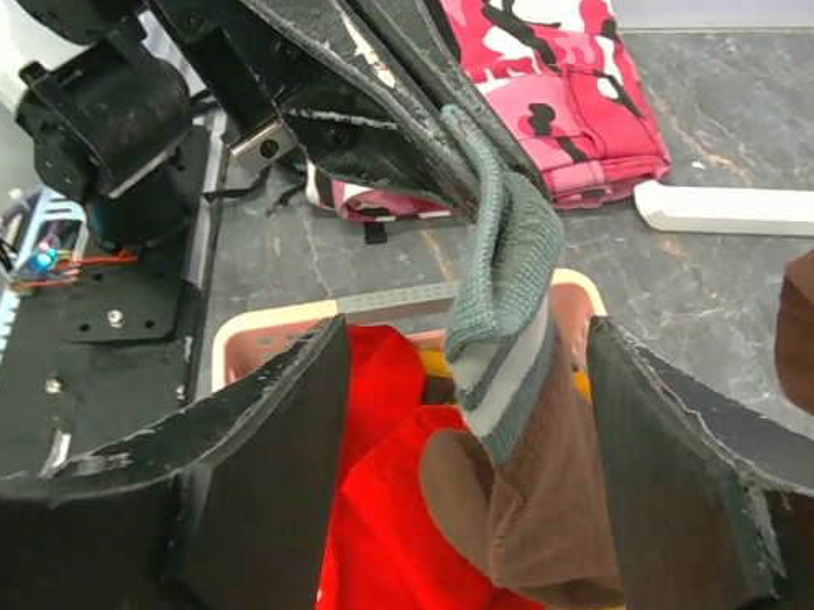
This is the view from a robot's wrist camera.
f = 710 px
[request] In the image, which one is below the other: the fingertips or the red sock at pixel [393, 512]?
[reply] the red sock at pixel [393, 512]
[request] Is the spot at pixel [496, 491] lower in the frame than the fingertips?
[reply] yes
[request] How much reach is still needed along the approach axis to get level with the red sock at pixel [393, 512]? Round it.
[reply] 2 cm
